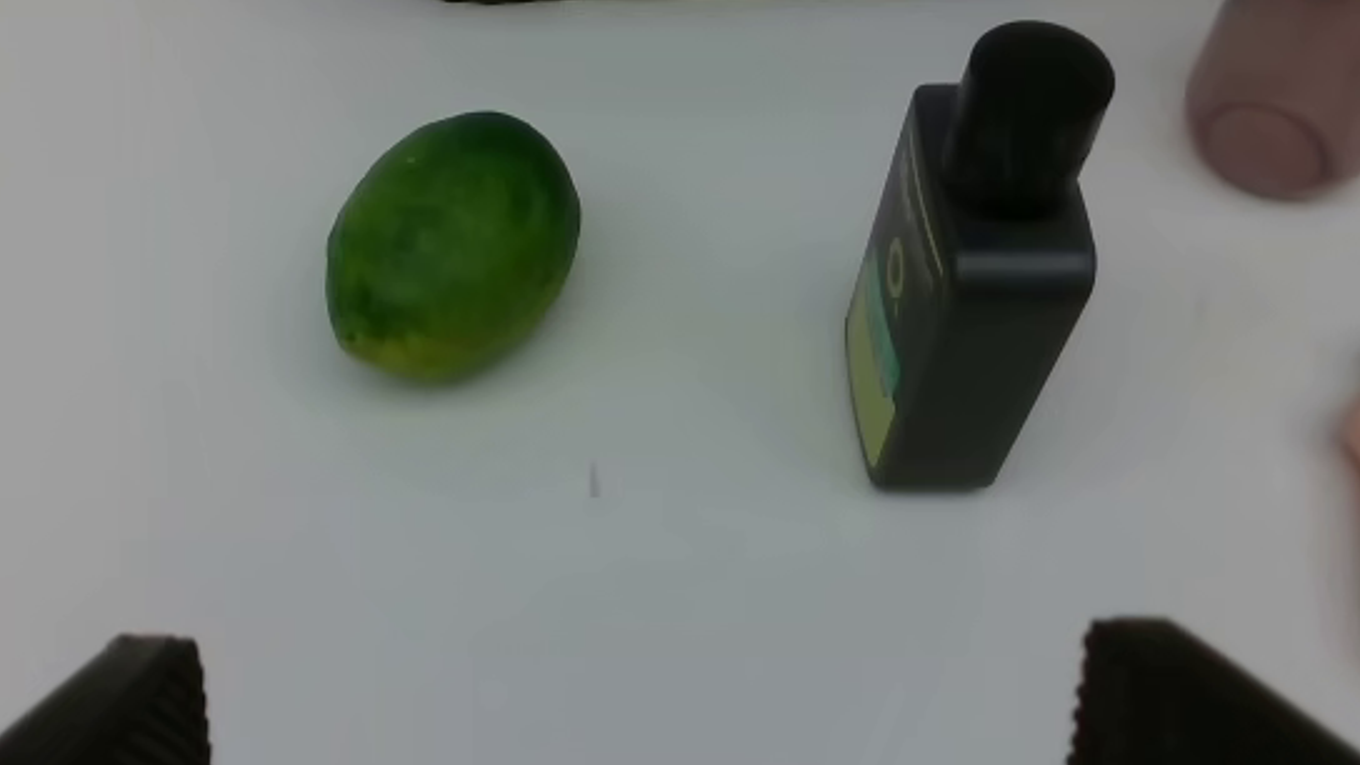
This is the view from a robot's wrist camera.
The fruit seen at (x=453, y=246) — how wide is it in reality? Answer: about 6 centimeters
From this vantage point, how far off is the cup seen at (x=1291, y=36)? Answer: about 45 centimeters
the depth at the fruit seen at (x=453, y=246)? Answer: about 39 centimeters
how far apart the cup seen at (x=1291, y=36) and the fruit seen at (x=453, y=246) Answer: about 26 centimeters
